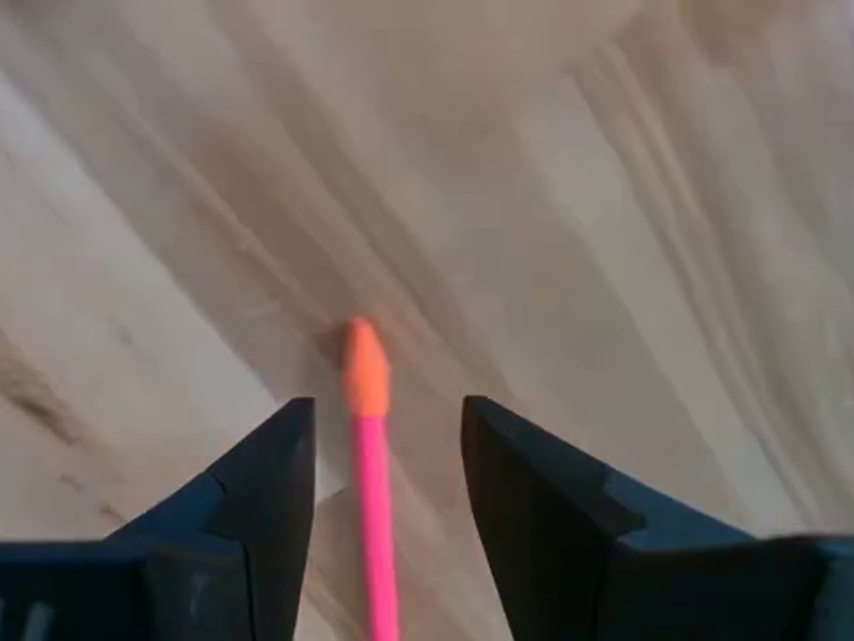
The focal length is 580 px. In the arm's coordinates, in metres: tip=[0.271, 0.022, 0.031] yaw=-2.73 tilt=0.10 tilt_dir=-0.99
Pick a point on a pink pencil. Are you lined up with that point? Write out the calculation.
Pink pencil: at (369, 367)
Going straight down, the gripper lands at: (387, 355)
Offset right in the image ≈ -0.005 m
Offset up in the image ≈ -0.003 m
Image right, in the arm's axes = (cos(yaw), sin(yaw)) = (cos(-2.73), sin(-2.73)) = (-0.916, -0.400)
Image up, in the arm's axes = (-sin(yaw), cos(yaw)) = (0.400, -0.916)
Move = offset right * image right + offset up * image up = -0.005 * (-0.916, -0.400) + (-0.003) * (0.400, -0.916) = (0.003, 0.005) m
Target = tip + move = (0.271, 0.022) + (0.003, 0.005) = (0.274, 0.027) m
Distance to move = sqrt(0.003^2 + 0.005^2) = 0.006 m
Lined up (within 0.02 m)? 0.006 < 0.02, so yes
